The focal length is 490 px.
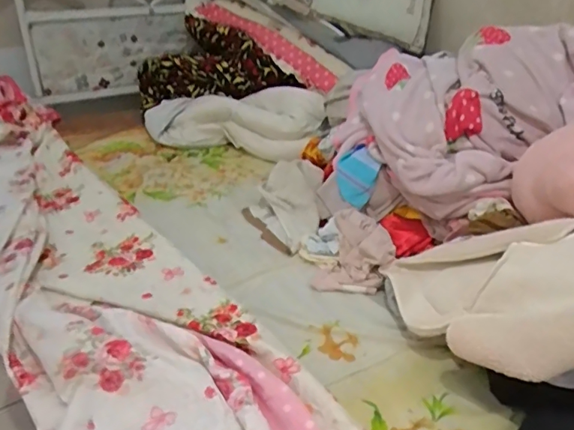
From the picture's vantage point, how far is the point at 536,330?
59.2cm

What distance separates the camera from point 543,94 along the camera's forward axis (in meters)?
1.032

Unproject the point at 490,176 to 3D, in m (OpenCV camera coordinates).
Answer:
(0.393, -0.075, 0.926)

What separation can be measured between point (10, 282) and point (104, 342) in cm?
28.3

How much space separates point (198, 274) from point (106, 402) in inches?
10.84

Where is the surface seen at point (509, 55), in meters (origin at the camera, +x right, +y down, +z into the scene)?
(0.503, -0.363, 1.085)

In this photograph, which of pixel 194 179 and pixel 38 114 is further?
pixel 38 114

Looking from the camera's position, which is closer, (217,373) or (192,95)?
(217,373)

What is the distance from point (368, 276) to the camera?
0.880 m

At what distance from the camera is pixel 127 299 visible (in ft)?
2.717

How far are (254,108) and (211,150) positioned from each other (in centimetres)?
17.7

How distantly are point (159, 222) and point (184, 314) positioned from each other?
0.353 metres

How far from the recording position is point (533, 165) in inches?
34.20

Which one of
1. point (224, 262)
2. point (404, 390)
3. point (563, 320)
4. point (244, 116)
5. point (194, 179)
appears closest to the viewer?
point (563, 320)

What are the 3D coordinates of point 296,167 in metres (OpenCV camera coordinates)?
(0.023, -0.111, 1.137)

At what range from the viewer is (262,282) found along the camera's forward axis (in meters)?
0.897

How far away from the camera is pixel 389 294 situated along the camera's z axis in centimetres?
83.1

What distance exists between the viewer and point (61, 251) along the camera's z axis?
98.3cm

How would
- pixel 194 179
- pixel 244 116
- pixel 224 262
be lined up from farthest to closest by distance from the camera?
pixel 244 116, pixel 194 179, pixel 224 262

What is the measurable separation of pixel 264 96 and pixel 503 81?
0.668m

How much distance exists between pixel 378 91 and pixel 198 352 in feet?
2.220

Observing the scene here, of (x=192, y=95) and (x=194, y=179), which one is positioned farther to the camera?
(x=192, y=95)

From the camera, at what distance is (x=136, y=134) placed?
1.439 metres
